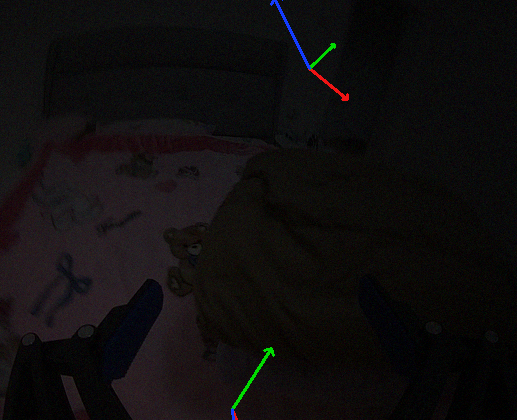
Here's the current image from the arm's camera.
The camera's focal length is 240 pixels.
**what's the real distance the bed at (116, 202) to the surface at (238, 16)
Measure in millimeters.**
1293 mm

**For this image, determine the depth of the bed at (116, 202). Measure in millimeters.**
638 mm

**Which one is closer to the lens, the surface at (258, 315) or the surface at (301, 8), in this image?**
The surface at (258, 315)

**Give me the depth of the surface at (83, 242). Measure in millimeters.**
484 mm

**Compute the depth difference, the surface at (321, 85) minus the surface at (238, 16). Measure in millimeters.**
456 mm

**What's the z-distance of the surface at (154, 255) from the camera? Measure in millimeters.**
512 mm

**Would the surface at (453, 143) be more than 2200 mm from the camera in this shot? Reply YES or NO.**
NO

